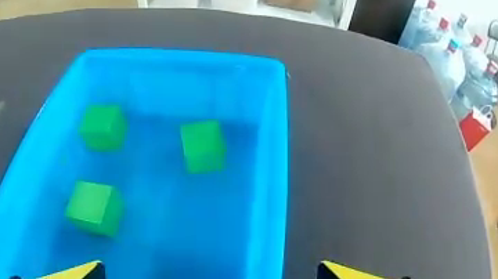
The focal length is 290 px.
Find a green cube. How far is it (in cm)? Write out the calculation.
Position in the image: (202, 138)
Edge pixels: (200, 121), (208, 172)
Size in pixels = √((208 − 200)² + (172 − 121)²) = 52 px
Physical size ≈ 3.9 cm
Depth = focal length × physical size / size in pixels = 290 × 3.9 / 52 = 21.8 cm
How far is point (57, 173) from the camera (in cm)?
20.5
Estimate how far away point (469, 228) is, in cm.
20.8
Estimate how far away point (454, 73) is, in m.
0.926
